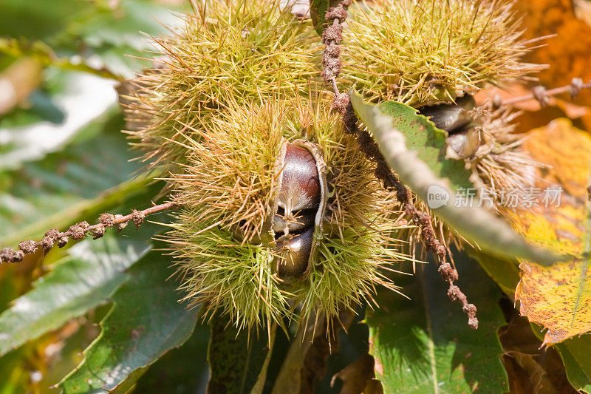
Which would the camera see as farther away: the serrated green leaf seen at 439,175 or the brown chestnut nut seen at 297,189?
brown chestnut nut

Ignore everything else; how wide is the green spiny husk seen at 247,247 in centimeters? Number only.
6.9

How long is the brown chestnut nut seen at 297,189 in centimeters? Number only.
2.6

